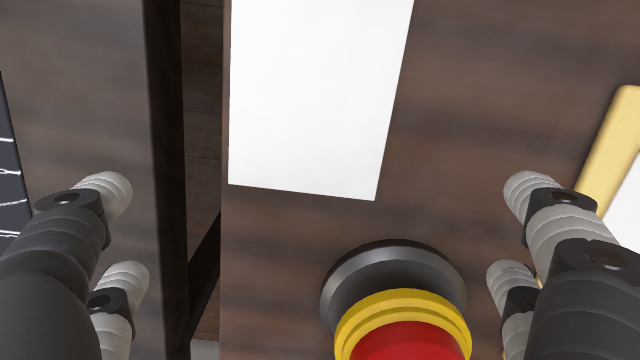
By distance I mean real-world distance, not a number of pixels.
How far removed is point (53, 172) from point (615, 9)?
32.2cm

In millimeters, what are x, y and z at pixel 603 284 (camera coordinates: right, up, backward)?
(50, -18, -63)

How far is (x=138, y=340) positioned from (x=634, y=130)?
34.9cm

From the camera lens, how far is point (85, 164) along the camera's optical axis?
0.214 meters

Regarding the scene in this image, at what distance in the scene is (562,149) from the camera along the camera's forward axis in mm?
204

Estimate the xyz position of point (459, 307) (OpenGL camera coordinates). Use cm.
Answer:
(9.1, -8.3, -23.2)

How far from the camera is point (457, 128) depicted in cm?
20.1

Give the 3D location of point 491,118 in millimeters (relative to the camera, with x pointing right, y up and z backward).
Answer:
(96, 34, -198)

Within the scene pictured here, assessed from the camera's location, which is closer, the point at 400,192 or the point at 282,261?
the point at 400,192

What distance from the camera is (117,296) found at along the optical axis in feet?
0.387

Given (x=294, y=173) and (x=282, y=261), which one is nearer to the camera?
(x=294, y=173)

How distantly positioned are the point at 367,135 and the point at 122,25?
14.1cm

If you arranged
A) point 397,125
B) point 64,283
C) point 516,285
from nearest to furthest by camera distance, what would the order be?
point 64,283 → point 516,285 → point 397,125

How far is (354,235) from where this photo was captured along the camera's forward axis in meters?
0.229

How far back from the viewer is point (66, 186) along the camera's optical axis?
22.0 cm

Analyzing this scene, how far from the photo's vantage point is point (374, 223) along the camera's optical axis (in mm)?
225

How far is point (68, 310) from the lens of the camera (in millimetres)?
61

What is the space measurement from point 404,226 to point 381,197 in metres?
0.026

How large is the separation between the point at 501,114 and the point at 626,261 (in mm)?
143

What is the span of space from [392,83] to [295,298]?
0.158 meters

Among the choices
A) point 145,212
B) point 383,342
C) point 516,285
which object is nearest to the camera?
point 516,285

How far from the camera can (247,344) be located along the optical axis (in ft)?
0.879

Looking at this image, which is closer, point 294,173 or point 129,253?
point 294,173
